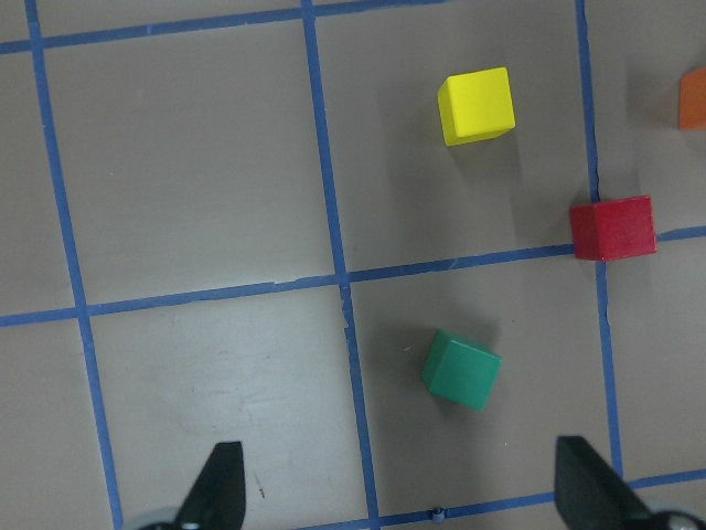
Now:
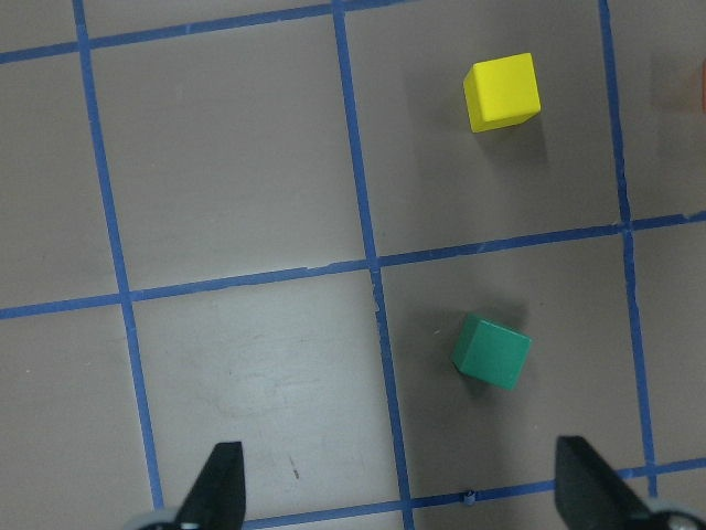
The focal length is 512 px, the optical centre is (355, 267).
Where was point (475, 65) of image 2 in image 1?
[449, 78]
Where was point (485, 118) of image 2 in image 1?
[459, 133]
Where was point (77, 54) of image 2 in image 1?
[29, 54]
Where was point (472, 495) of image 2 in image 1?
[441, 512]
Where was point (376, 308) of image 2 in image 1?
[345, 324]
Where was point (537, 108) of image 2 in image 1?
[512, 125]
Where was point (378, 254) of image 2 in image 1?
[348, 269]
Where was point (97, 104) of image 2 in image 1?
[52, 107]
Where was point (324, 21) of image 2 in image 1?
[294, 26]
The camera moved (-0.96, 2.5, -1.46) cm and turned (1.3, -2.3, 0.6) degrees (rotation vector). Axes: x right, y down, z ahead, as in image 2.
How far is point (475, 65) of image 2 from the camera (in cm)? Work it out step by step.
In image 1: (449, 78)
Lens distortion: small
With the camera's turn undone = (449, 78) rotated by (-1.3, 2.3, -0.6) degrees = (468, 89)
Parallax in y = 89 - 65 = 24 px
Pixels from centre = 89 - 267 = -178 px
Depth = (focal length * move down - pixels from centre * move ahead) / parallax = (512 * 2.5 - (-178) * (-1.46)) / 24 = (1280 - 259.88) / 24 = 1020.12 / 24 = 42.5 cm
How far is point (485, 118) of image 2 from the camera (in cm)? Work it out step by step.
In image 1: (459, 133)
Lens distortion: small
With the camera's turn undone = (459, 133) rotated by (-1.3, 2.3, -0.6) degrees = (479, 143)
Parallax in y = 143 - 118 = 25 px
Pixels from centre = 143 - 267 = -124 px
Depth = (focal length * move down - pixels from centre * move ahead) / parallax = (512 * 2.5 - (-124) * (-1.46)) / 25 = (1280 - 181.04) / 25 = 1098.96 / 25 = 44.0 cm
